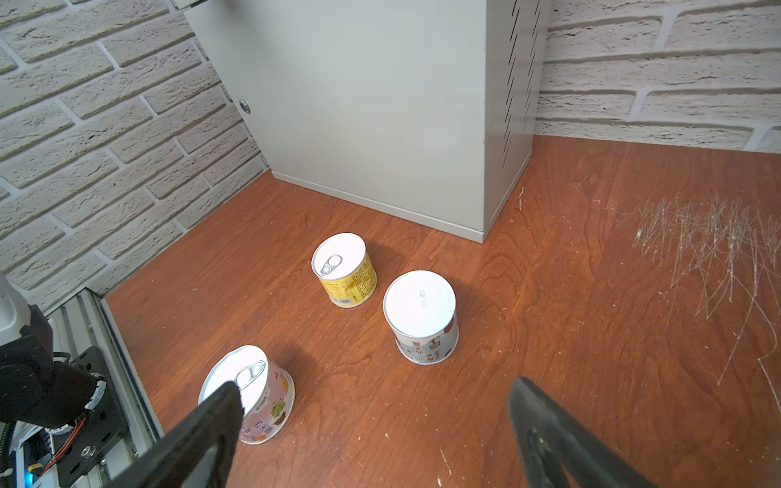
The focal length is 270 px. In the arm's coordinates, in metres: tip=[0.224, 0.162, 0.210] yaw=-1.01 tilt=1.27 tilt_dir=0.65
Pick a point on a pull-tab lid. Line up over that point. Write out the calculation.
Pull-tab lid: pixel (242, 368)
Going straight down, the gripper lands at: (435, 477)
Gap right in the image ≈ -0.184 m
Gap up in the image ≈ 0.086 m
Image right, in the arm's axes = (cos(yaw), sin(yaw)) = (cos(-1.01), sin(-1.01)) = (0.532, -0.847)
Image up, in the arm's axes = (-sin(yaw), cos(yaw)) = (0.847, 0.532)
Move = gap right × image right + gap up × image up = -0.184 × (0.532, -0.847) + 0.086 × (0.847, 0.532) = (-0.025, 0.202) m
Target = tip + move = (0.224, 0.162) + (-0.025, 0.202) = (0.199, 0.364) m
Length of the move = √((-0.025)² + 0.202²) = 0.204 m
Lined up already (within 0.02 m)? 0.204 ≥ 0.02, so no
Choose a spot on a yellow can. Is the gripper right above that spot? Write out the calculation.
Yellow can: pixel (343, 268)
Going straight down, the gripper lands at: (435, 477)
Gap right in the image ≈ -0.078 m
Gap up in the image ≈ 0.190 m
Image right, in the arm's axes = (cos(yaw), sin(yaw)) = (cos(-1.01), sin(-1.01)) = (0.532, -0.847)
Image up, in the arm's axes = (-sin(yaw), cos(yaw)) = (0.847, 0.532)
Move = gap right × image right + gap up × image up = -0.078 × (0.532, -0.847) + 0.190 × (0.847, 0.532) = (0.119, 0.167) m
Target = tip + move = (0.224, 0.162) + (0.119, 0.167) = (0.343, 0.329) m
Length of the move = √(0.119² + 0.167²) = 0.205 m
Lined up (within 0.02 m)? 0.205 ≥ 0.02, so no
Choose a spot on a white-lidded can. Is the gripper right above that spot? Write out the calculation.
White-lidded can: pixel (419, 303)
Going straight down, the gripper lands at: (435, 477)
Gap right in the image ≈ 0.010 m (measured in the arm's xy plane; from this camera angle, the point appears left of the landing spot)
Gap up in the image ≈ 0.126 m
Image right, in the arm's axes = (cos(yaw), sin(yaw)) = (cos(-1.01), sin(-1.01)) = (0.532, -0.847)
Image up, in the arm's axes = (-sin(yaw), cos(yaw)) = (0.847, 0.532)
Move = gap right × image right + gap up × image up = 0.010 × (0.532, -0.847) + 0.126 × (0.847, 0.532) = (0.112, 0.059) m
Target = tip + move = (0.224, 0.162) + (0.112, 0.059) = (0.336, 0.221) m
Length of the move = √(0.112² + 0.059²) = 0.127 m
Lined up (within 0.02 m)? 0.127 ≥ 0.02, so no
